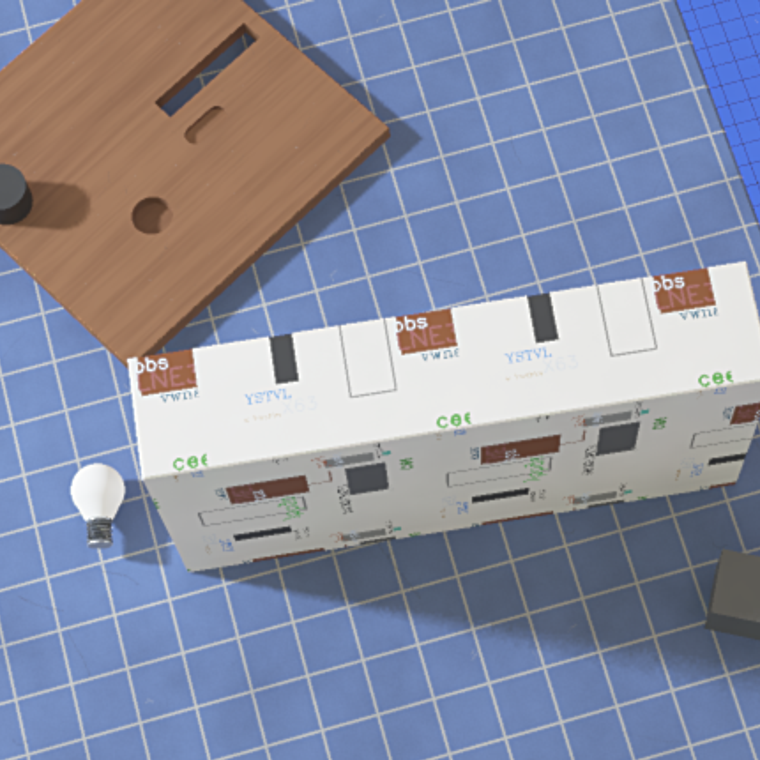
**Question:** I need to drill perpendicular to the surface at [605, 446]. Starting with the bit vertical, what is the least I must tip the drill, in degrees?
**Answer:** 90 degrees.

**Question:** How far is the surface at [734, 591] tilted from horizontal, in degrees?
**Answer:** 0 degrees.

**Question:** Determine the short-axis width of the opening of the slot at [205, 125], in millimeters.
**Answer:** 10 millimetres.

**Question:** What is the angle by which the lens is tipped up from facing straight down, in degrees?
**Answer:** 21 degrees.

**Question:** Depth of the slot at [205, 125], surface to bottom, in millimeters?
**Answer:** 3 millimetres.

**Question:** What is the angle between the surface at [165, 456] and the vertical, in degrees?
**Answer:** 90 degrees.

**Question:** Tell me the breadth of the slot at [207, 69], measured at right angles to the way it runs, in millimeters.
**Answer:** 12 millimetres.

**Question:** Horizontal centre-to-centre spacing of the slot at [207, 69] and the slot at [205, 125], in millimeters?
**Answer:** 30 millimetres.

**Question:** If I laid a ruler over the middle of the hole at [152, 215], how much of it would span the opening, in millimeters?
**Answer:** 20 millimetres.

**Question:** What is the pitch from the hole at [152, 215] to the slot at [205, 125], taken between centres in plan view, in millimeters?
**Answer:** 54 millimetres.

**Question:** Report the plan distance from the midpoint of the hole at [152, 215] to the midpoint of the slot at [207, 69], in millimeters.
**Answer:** 82 millimetres.

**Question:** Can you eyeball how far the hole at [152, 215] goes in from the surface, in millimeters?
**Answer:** 8 millimetres.

